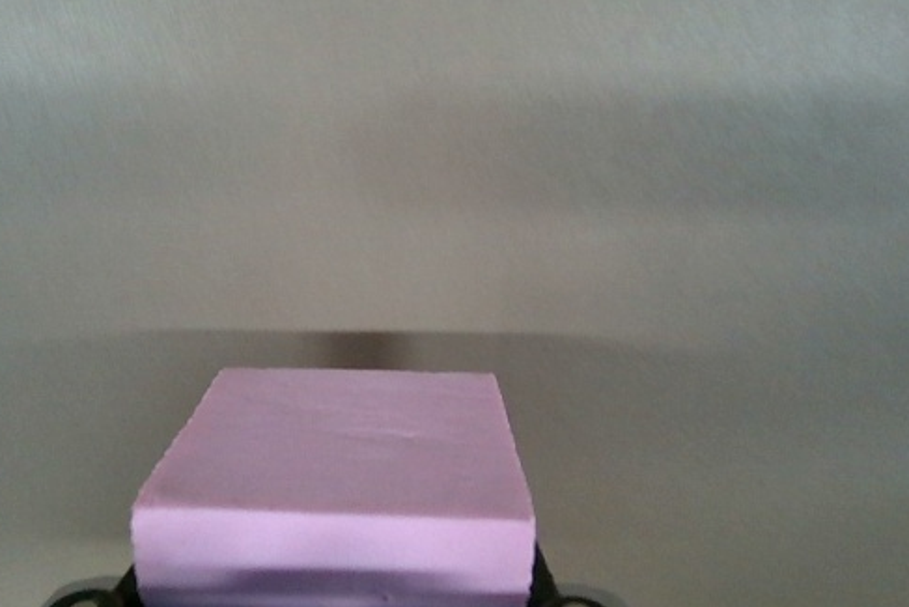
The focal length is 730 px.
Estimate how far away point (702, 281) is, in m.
0.199
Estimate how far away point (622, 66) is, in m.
0.183
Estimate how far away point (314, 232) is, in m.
0.194
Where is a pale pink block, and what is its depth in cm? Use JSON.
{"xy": [335, 523], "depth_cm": 11.1}
